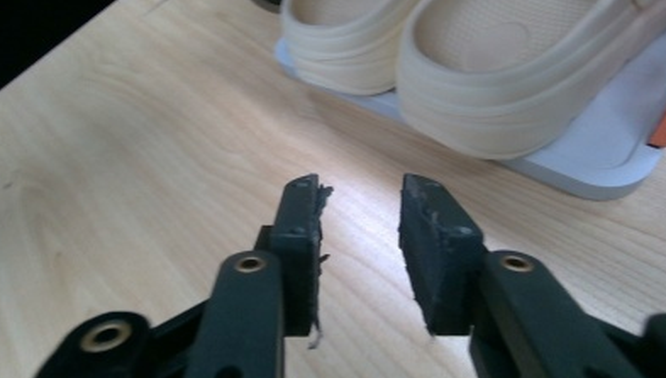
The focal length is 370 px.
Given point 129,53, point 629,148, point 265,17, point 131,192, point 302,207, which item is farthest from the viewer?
point 129,53

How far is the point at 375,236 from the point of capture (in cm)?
19.3

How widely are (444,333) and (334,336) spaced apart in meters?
0.10

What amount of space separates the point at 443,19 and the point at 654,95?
0.11 meters

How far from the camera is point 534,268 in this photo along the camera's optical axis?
7.1 cm

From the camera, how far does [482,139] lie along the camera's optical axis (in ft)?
0.54

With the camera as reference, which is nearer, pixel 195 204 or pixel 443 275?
pixel 443 275

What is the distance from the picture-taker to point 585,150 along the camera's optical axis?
17.4 centimetres

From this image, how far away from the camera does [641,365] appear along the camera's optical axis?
0.194 feet

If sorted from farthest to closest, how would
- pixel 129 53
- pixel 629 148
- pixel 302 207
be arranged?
1. pixel 129 53
2. pixel 629 148
3. pixel 302 207

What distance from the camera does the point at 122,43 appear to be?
36.6 cm

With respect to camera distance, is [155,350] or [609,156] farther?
[609,156]

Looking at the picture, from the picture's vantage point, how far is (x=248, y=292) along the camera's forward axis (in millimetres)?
64

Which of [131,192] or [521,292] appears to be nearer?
[521,292]

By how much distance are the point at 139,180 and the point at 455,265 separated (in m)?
0.25

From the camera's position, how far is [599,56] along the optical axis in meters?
0.15

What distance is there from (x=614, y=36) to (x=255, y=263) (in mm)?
173

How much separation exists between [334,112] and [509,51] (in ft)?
0.35

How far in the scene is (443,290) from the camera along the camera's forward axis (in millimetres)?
78

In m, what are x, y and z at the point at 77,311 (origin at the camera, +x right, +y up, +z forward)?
(-0.155, -0.074, 0.222)

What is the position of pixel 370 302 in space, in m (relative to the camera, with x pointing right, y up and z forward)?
(0.018, -0.055, 0.178)

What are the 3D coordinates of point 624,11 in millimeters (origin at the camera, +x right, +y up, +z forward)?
(118, 72, 148)

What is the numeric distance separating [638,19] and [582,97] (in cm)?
3.8
